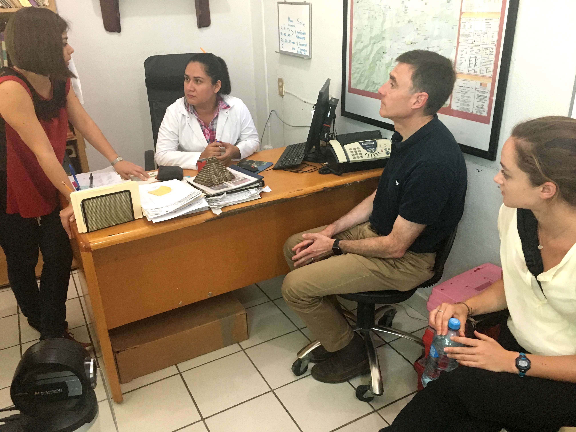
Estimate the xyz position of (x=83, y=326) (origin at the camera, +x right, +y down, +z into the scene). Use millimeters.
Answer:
(-1018, 552, 2242)

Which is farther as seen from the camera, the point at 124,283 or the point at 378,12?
the point at 378,12

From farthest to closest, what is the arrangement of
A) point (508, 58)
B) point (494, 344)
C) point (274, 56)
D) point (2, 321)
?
1. point (274, 56)
2. point (2, 321)
3. point (508, 58)
4. point (494, 344)

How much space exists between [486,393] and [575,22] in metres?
1.12

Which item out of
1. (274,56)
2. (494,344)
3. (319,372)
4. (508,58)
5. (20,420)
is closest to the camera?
(20,420)

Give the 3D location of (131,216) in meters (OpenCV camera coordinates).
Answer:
(-0.55, 0.00, 1.58)

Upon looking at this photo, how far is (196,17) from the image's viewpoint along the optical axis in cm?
315

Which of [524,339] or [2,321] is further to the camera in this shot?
[2,321]

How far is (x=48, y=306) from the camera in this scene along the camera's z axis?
190 cm

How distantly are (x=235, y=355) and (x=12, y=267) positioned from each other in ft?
3.38

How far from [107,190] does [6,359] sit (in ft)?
3.67

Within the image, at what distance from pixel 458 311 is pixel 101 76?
2.70 meters

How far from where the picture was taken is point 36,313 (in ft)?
6.80

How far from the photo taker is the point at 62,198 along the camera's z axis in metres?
1.82

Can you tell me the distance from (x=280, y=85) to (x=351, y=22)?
36.6 inches

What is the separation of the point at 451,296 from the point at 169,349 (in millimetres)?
1174

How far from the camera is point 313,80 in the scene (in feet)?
8.87

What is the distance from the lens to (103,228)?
1.54 m

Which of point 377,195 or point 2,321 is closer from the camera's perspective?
point 377,195

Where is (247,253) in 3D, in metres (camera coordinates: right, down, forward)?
(-0.17, 0.16, 1.90)

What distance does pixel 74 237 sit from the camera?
5.41 feet

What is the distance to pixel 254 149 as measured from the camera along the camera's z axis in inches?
94.7

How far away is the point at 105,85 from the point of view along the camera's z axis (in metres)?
3.03
